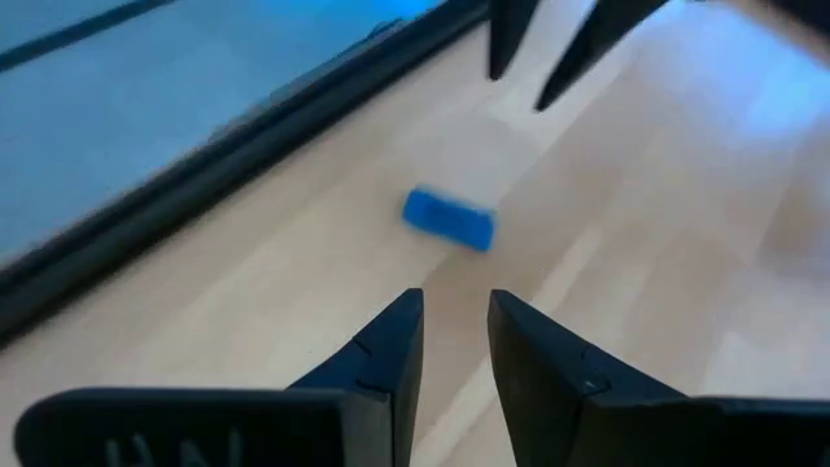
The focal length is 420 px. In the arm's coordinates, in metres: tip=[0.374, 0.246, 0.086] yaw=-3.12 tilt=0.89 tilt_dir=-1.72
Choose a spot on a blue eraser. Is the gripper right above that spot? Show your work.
Blue eraser: at (445, 215)
Where the gripper would land: (401, 379)
Offset right in the picture ≈ 0.021 m
Offset up in the picture ≈ 0.083 m
Picture right, in the arm's axes = (cos(yaw), sin(yaw)) = (cos(-3.12), sin(-3.12)) = (-1.000, -0.022)
Picture up, in the arm's axes = (-sin(yaw), cos(yaw)) = (0.022, -1.000)
Move = offset right · picture right + offset up · picture up = 0.021 · (-1.000, -0.022) + 0.083 · (0.022, -1.000) = (-0.019, -0.083) m
New position = tip + move = (0.374, 0.246) + (-0.019, -0.083) = (0.355, 0.163) m
Distance to move = √((-0.019)² + (-0.083)²) = 0.085 m
Lined up (within 0.02 m)? 0.085 ≥ 0.02, so no
